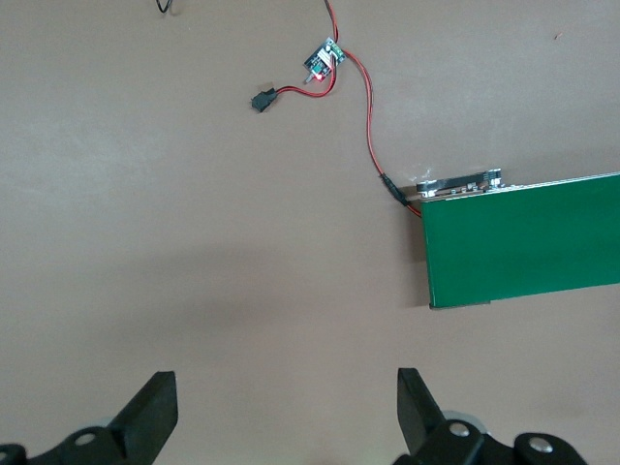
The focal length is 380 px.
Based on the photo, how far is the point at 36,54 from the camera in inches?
21.20

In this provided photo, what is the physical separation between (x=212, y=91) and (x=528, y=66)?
1.475ft

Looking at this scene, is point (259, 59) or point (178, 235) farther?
point (178, 235)

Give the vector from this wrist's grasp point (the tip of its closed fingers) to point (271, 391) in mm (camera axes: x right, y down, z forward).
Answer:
(-59, 197, 461)

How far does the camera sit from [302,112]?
0.544 metres

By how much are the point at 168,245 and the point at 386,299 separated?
35.2cm

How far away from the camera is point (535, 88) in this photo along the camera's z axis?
52.8cm

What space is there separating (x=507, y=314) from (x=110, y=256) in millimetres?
633

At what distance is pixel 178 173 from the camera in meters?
0.565

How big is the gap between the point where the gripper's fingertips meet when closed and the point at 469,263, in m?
0.407

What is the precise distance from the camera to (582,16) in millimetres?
510

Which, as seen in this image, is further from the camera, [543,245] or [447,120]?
[447,120]

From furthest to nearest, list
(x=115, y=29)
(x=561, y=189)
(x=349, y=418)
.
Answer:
(x=349, y=418)
(x=115, y=29)
(x=561, y=189)

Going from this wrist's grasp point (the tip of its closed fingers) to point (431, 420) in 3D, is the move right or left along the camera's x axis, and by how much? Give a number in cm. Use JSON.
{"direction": "right", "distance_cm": 4.7}

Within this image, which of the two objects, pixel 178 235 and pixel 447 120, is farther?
pixel 178 235

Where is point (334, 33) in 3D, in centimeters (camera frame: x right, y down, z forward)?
(3.0, -28.5, 52.2)

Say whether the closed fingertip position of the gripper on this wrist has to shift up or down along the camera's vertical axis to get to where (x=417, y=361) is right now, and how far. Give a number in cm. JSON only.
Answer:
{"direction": "down", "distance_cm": 14.1}

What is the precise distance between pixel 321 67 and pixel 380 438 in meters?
0.600

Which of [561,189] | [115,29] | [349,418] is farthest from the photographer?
[349,418]

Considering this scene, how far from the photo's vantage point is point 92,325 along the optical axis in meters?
0.612

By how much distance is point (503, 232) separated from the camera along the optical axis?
495mm

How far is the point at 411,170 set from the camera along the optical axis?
55.4cm

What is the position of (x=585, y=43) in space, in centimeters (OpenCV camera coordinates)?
(37.7, -26.8, 51.5)

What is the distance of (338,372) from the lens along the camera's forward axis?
0.615 meters

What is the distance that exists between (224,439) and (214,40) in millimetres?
639

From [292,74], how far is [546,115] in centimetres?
37.0

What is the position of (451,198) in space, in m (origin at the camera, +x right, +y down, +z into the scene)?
(0.182, -0.051, 0.491)
